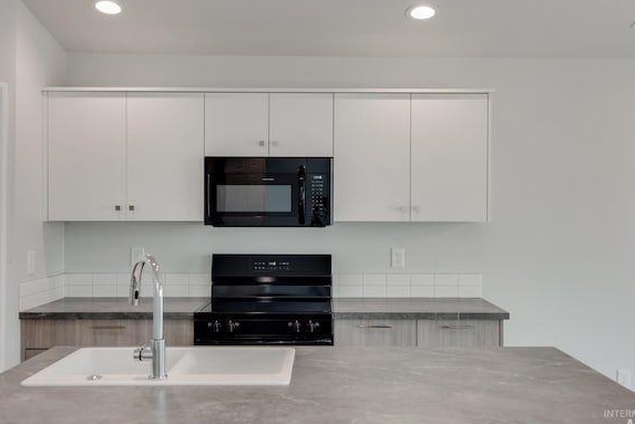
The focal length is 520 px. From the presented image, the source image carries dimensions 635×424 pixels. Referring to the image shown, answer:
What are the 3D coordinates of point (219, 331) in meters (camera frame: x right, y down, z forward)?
(-0.52, 0.64, 2.78)

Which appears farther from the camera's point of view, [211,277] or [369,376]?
[211,277]

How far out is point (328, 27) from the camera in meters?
2.97

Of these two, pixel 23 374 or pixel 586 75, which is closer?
pixel 23 374

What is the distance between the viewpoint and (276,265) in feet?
10.9

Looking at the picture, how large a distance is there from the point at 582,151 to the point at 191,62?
2.58m

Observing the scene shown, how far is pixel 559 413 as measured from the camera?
124 centimetres

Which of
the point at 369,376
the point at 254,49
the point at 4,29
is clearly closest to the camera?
the point at 369,376

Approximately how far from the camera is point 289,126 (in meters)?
3.05

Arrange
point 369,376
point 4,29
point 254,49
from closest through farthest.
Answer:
point 369,376 → point 4,29 → point 254,49

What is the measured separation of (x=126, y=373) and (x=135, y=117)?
1706 mm

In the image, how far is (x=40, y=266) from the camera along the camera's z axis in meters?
3.04

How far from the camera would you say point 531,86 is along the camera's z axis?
333cm

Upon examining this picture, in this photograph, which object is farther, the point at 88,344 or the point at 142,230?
the point at 142,230

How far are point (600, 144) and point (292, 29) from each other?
6.83 ft

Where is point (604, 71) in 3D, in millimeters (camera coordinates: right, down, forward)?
(1850, -907, 3313)

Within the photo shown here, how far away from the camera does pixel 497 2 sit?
268 centimetres

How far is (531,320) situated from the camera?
3332mm

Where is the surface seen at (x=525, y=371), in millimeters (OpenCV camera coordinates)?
(639, 490, 1580)

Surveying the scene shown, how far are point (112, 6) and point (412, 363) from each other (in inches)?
93.6

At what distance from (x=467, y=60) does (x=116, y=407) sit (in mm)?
2906

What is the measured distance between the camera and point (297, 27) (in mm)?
2975

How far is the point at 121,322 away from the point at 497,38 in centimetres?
268
